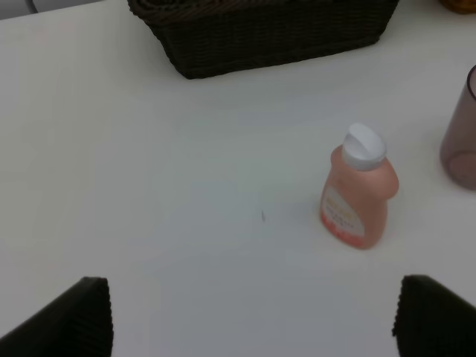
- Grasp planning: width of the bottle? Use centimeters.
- 5 cm.
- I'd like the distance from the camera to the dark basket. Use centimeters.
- 46 cm.
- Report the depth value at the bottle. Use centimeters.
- 31 cm.
